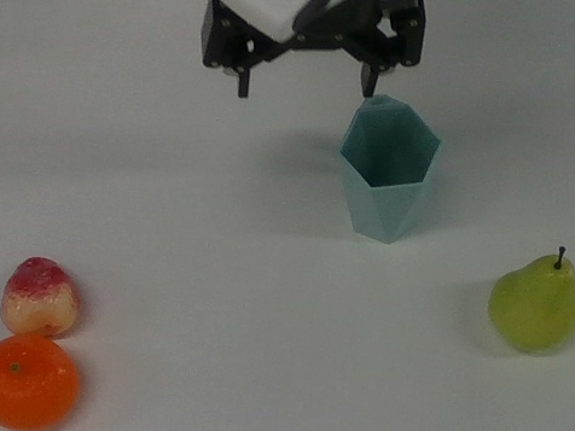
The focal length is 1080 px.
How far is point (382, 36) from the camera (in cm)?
76.3
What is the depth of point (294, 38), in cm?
70.9
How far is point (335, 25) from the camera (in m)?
0.671
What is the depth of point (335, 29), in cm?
67.5
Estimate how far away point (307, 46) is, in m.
0.733
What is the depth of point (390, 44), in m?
0.761
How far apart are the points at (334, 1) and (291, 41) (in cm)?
7.0
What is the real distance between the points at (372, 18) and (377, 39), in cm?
5.3
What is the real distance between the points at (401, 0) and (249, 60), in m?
0.112
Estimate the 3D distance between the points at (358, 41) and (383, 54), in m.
0.037
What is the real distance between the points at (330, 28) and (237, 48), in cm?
9.7
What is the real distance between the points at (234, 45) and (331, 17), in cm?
10.6
